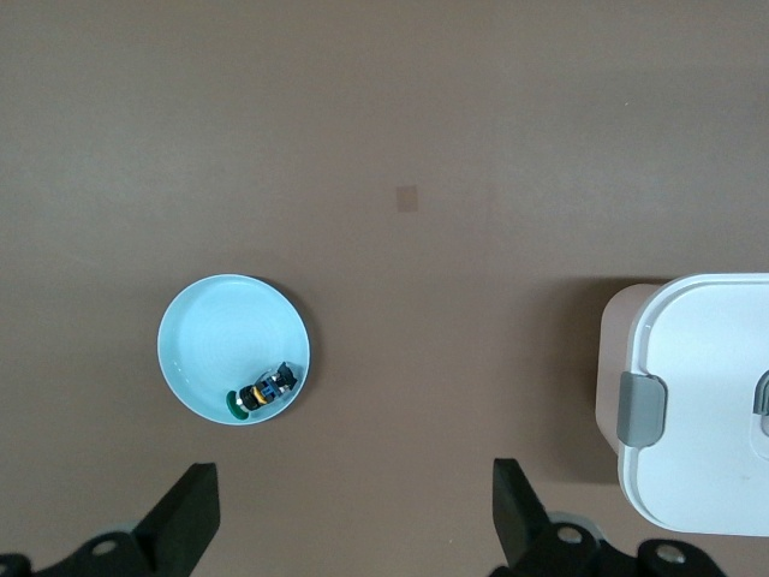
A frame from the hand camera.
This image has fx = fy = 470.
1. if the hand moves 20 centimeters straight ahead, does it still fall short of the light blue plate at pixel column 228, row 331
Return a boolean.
true
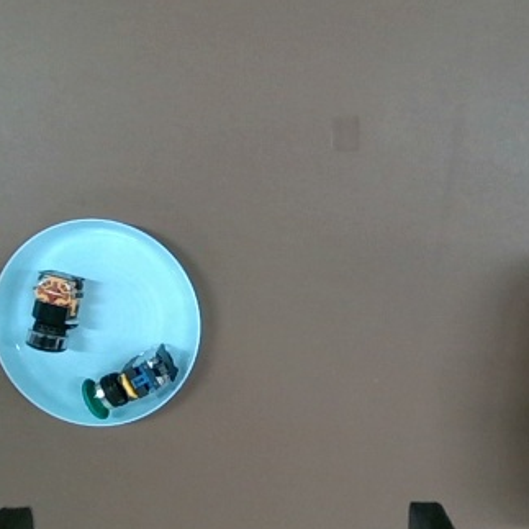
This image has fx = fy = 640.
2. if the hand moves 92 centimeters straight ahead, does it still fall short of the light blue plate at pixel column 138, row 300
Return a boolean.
false
